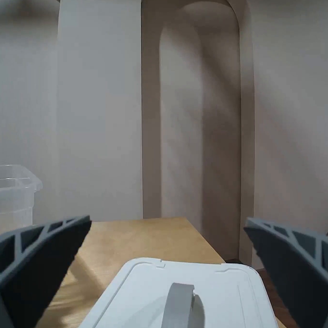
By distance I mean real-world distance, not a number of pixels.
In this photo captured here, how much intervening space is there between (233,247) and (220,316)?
5.720 feet

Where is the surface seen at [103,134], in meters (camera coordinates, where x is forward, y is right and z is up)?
(1.374, -0.360, 0.171)

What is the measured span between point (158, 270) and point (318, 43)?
83.21 inches

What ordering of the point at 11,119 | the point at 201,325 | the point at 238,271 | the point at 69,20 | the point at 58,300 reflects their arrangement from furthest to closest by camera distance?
the point at 11,119, the point at 69,20, the point at 238,271, the point at 58,300, the point at 201,325

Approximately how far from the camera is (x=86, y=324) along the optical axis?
0.244 metres

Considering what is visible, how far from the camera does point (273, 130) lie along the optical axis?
5.306ft

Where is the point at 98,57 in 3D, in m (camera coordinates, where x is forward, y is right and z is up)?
(1.325, -0.386, 0.629)

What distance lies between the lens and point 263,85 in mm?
1569

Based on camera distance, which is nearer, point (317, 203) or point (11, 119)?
point (11, 119)

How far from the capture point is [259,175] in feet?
5.312

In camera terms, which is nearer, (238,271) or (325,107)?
(238,271)

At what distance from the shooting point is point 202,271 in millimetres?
353

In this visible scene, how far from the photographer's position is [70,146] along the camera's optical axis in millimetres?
1344

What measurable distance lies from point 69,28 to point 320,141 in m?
1.954

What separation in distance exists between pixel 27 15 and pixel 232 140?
5.522 ft

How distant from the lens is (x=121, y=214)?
1.440m

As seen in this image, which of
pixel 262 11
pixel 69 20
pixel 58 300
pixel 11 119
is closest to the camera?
pixel 58 300

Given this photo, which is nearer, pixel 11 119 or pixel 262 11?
pixel 11 119

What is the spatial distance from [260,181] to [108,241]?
138.9 cm

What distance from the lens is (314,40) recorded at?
1.642m

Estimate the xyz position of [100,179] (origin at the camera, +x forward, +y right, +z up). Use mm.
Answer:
(1394, -381, -93)

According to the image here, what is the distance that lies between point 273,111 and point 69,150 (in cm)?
138.7

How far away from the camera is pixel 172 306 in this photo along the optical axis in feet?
0.727
